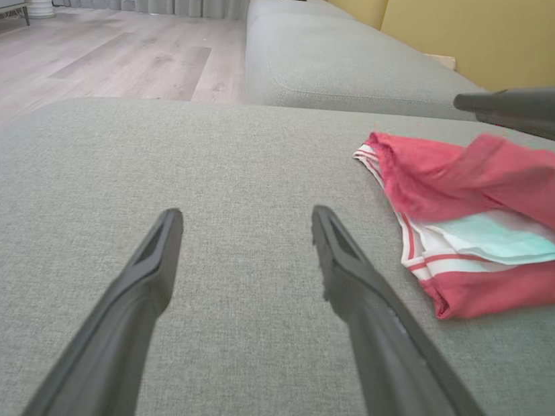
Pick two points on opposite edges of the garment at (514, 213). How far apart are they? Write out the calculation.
Actual size ≈ 11.4 cm
Opposite edges: (514, 144), (514, 307)
Apparent size = 307 - 144 = 163 px
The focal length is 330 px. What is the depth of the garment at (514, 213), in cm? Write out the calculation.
Depth = focal length × actual size / apparent size = 330 × 11.4 / 163 = 23.1 cm
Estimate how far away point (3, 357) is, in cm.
17.2
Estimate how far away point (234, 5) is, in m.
3.505
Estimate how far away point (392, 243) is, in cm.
24.8
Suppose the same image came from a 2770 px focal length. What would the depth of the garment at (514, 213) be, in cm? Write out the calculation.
Depth = focal length × actual size / apparent size = 2770 × 11.4 / 163 = 193.7 cm
